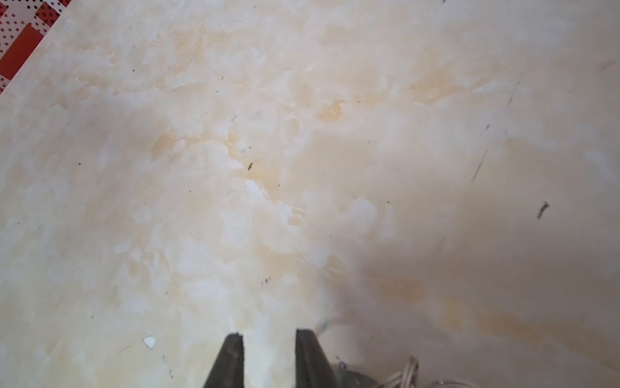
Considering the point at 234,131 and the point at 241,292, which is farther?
the point at 234,131

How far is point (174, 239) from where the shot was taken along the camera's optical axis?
166 millimetres

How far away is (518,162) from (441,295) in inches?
2.34

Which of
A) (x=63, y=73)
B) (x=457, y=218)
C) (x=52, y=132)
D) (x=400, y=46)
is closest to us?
(x=457, y=218)

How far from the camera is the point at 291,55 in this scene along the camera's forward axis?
0.183 m

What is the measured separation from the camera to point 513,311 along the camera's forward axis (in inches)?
4.74

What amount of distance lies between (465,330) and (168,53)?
0.242 metres

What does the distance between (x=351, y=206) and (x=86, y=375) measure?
0.554 feet

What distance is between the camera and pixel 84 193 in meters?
0.197

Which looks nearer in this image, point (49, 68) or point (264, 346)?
point (264, 346)

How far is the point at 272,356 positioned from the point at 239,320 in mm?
22

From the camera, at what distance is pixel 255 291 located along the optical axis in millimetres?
145

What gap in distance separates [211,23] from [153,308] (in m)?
0.187

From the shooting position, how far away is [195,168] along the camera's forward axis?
6.97 inches

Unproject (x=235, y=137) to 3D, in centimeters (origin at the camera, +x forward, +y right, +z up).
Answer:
(17.6, -4.5, 3.2)

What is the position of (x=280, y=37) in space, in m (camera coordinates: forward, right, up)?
(0.190, -0.020, 0.094)

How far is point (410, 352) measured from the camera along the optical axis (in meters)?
0.124

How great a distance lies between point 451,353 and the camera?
0.121 m

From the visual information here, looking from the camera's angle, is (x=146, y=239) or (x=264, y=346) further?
(x=146, y=239)

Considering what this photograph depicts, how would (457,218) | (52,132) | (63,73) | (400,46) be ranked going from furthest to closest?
(63,73) > (52,132) > (400,46) > (457,218)

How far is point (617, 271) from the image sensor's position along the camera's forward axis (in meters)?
0.117

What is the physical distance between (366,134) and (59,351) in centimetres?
21.2

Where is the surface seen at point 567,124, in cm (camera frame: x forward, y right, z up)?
(13.5, 10.0, 2.6)
